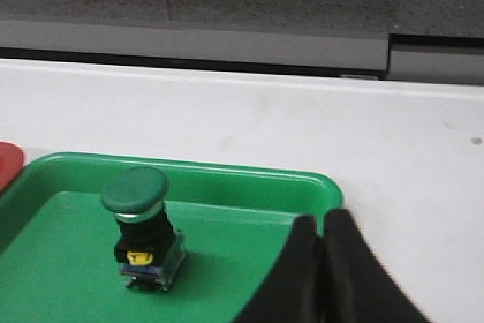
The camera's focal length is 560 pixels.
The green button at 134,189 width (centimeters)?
3.6 cm
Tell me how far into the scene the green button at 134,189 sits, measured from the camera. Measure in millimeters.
335 mm
